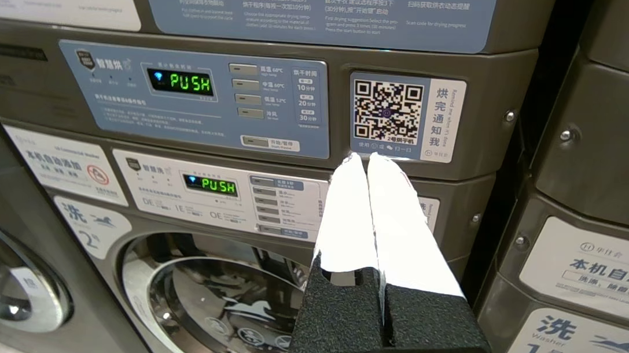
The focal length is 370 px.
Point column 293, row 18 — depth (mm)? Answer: 309 mm
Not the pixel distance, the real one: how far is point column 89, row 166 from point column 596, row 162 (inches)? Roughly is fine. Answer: 23 in
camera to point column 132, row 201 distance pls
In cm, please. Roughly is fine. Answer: 54 cm
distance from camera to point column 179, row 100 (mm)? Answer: 392 mm
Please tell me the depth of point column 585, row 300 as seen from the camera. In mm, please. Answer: 382 mm
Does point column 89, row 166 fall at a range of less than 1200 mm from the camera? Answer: yes
